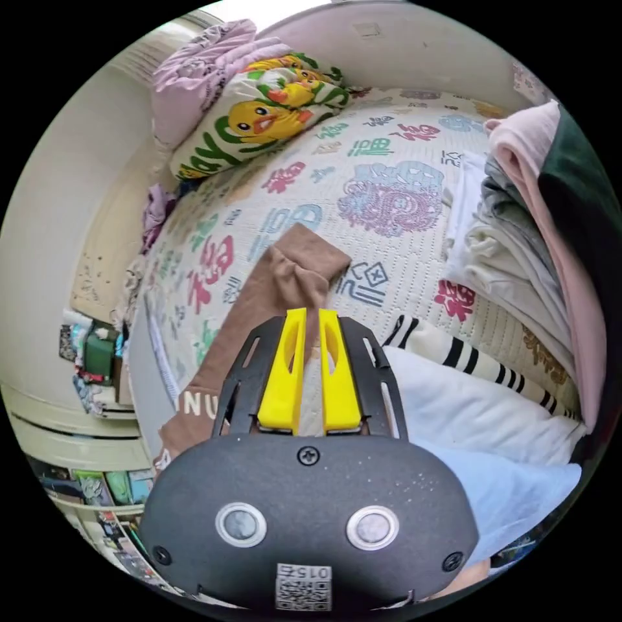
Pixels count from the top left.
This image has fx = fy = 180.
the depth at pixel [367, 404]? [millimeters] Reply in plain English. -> Looking through the camera, pixel [367, 404] is about 64mm away.
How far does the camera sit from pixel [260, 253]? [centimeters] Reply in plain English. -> From the viewpoint of this photo, pixel [260, 253] is 31.4cm away.
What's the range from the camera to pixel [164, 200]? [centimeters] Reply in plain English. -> Pixel [164, 200] lies at roughly 86.0cm from the camera.
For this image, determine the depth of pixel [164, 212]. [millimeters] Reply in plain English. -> Pixel [164, 212] is at a depth of 888mm.
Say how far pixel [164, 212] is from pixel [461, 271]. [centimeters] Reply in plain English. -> The straight-line distance between pixel [164, 212] and pixel [461, 271] is 151.9cm.
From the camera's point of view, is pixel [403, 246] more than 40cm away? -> No.
